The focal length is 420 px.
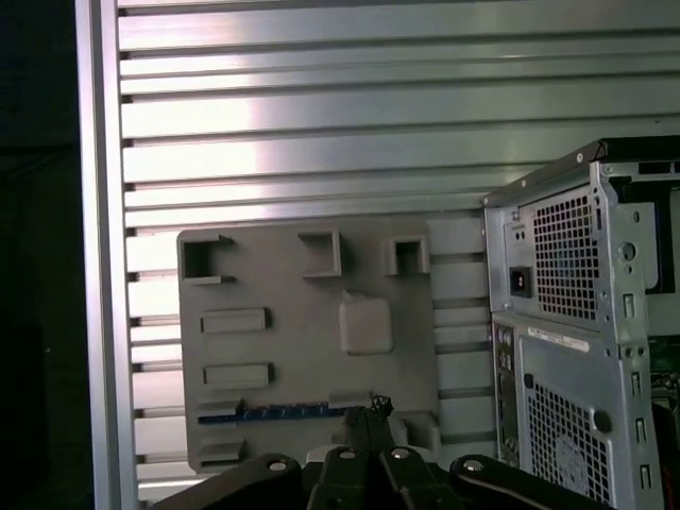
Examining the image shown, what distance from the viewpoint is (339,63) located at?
0.379 m

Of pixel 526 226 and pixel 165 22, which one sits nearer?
pixel 526 226

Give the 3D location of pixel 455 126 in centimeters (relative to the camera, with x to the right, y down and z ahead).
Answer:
(10.6, -12.1, 37.9)

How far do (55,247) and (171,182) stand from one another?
3.406 feet

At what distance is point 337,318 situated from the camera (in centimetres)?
36.5

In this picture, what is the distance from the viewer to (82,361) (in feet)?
3.833

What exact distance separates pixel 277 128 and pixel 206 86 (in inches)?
2.94

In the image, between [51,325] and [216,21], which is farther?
[51,325]

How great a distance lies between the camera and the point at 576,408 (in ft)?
0.790

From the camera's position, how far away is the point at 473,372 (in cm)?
37.3

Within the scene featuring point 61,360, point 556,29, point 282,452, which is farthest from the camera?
point 61,360

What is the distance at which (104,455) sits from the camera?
0.363 m

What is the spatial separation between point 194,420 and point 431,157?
0.309 metres

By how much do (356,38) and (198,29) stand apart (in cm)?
14.4

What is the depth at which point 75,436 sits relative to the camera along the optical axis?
1159mm

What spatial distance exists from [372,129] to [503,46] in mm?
144

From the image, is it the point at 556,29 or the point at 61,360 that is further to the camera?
the point at 61,360

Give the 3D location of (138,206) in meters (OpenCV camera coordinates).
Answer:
(-0.178, -0.048, 0.374)

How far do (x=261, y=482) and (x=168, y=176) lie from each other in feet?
1.089

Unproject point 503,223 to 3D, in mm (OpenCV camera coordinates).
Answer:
(142, -32, 362)

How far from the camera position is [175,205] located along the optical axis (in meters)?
0.373

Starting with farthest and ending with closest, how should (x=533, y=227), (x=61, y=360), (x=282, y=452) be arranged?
(x=61, y=360) → (x=282, y=452) → (x=533, y=227)

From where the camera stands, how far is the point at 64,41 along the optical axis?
120.7 centimetres
